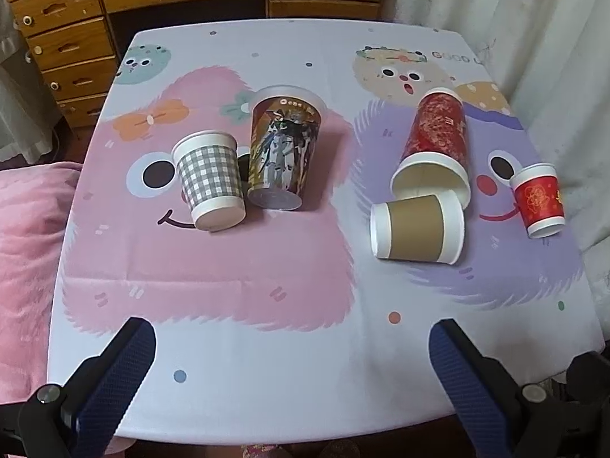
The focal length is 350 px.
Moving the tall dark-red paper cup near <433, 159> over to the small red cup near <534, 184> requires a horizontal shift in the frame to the right.
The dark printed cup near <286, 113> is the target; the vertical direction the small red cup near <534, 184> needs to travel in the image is up.
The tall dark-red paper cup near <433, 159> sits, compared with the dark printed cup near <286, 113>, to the right in the photo.
